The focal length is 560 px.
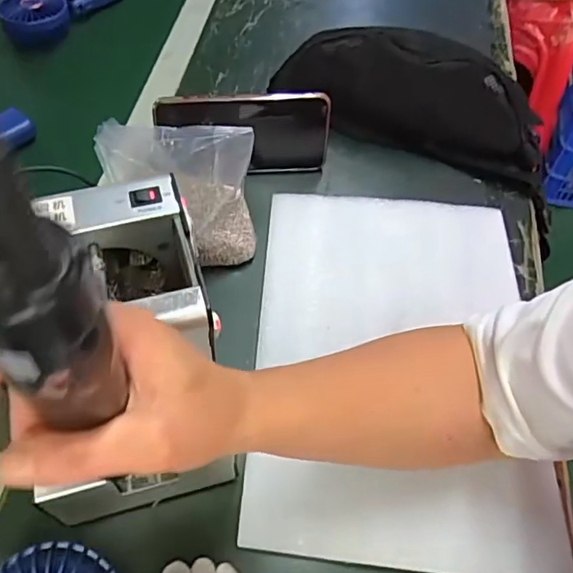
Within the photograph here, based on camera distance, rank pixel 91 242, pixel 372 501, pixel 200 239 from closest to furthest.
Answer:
pixel 91 242 → pixel 372 501 → pixel 200 239

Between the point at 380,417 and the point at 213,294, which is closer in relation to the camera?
the point at 380,417

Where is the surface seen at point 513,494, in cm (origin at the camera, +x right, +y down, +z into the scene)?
(15.7, 14.5, 41.4)

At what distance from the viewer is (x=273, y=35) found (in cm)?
70.8

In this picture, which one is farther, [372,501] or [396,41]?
[396,41]

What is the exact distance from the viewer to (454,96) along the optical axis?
0.582m

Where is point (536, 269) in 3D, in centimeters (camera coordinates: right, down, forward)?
(22.8, -1.7, 53.5)

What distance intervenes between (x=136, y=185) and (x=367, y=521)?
279 millimetres

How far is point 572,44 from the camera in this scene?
1153 millimetres

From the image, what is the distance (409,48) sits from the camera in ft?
1.941

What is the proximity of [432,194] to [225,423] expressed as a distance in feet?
1.306

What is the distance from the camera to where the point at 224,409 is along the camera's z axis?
25.3 centimetres

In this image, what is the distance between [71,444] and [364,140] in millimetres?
488

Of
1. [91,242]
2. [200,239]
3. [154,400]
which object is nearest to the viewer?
[154,400]

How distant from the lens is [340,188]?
572 millimetres

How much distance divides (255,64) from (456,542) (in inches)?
21.21

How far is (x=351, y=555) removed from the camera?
0.388 metres

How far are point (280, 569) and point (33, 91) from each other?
0.732 m

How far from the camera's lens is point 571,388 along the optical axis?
310 millimetres

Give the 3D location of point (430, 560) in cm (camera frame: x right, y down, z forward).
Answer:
(9.4, 18.2, 38.9)

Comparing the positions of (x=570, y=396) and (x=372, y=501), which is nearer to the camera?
(x=570, y=396)

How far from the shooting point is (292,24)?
28.55 inches

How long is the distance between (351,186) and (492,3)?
1.348ft
